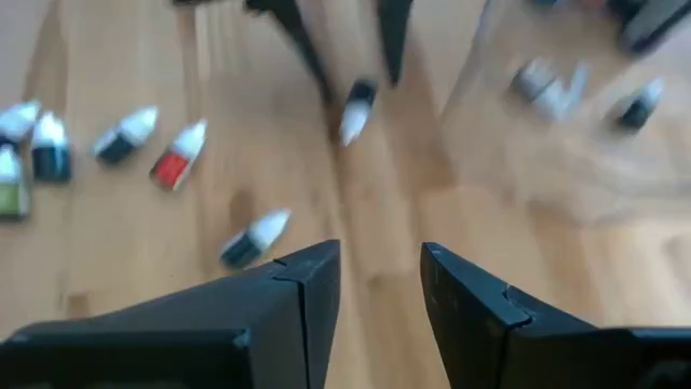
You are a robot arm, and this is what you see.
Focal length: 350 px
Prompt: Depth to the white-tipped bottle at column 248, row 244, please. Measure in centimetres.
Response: 21.4 centimetres.

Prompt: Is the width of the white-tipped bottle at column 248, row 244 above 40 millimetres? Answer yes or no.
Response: No

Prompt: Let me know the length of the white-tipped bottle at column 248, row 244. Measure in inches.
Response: It measures roughly 1.9 inches.

